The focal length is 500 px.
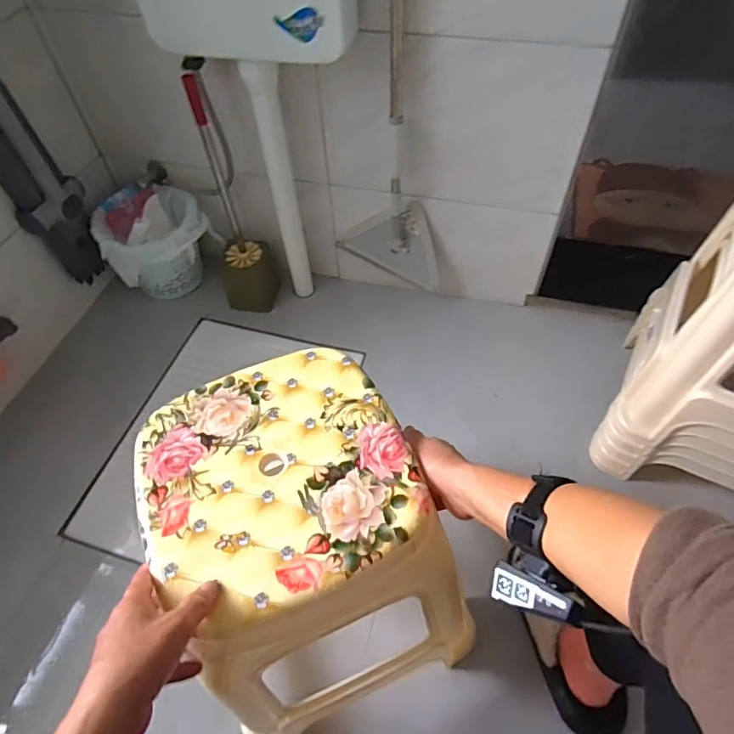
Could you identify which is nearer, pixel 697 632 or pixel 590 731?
pixel 697 632

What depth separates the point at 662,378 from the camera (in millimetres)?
780

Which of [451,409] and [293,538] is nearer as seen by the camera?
[293,538]

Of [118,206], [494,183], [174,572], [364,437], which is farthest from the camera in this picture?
[118,206]

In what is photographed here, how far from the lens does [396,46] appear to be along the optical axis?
825 millimetres

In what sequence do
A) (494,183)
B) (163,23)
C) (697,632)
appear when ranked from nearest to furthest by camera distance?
(697,632)
(163,23)
(494,183)

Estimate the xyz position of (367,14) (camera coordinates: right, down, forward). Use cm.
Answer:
(0.1, -57.2, 80.6)

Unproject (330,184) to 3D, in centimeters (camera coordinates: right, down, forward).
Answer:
(-8.2, -41.3, 112.3)

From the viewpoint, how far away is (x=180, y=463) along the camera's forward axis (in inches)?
20.57

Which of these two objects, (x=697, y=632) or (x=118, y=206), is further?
(x=118, y=206)

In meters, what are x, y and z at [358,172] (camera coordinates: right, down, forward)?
(-0.018, -0.424, 1.082)

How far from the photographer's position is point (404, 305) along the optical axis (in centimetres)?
121.3

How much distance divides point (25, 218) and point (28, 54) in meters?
0.329

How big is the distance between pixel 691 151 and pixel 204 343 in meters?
1.649

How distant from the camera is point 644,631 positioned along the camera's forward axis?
28.6 centimetres

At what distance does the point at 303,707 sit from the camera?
646 millimetres

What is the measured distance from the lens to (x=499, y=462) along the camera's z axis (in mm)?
1036

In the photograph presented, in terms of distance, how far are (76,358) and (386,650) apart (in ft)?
3.218

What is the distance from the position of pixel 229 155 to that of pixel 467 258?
580 mm

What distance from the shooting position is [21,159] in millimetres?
985

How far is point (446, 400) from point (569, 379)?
10.77 inches

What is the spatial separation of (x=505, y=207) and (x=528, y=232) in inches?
3.10

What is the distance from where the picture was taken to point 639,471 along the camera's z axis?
0.922 meters
